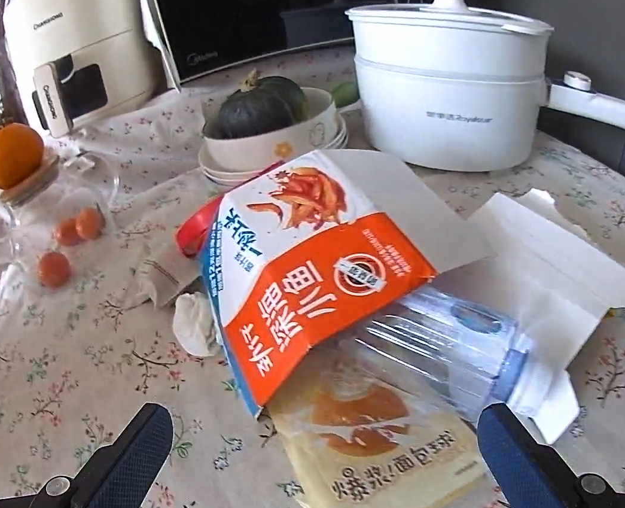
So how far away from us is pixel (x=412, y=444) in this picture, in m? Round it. Seen from the camera, pixel (x=412, y=444) lies at a depth of 0.17 m.
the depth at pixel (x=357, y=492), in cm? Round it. In camera coordinates, pixel (x=357, y=492) has a depth of 14 cm.
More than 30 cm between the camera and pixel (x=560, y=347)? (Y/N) N.
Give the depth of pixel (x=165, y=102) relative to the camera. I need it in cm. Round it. From the viewpoint of this photo, pixel (x=165, y=102) is 49 cm away.
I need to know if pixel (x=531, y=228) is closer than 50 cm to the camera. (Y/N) Y.
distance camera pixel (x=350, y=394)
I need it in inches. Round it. Pixel (x=350, y=394) is at a depth of 8 in.
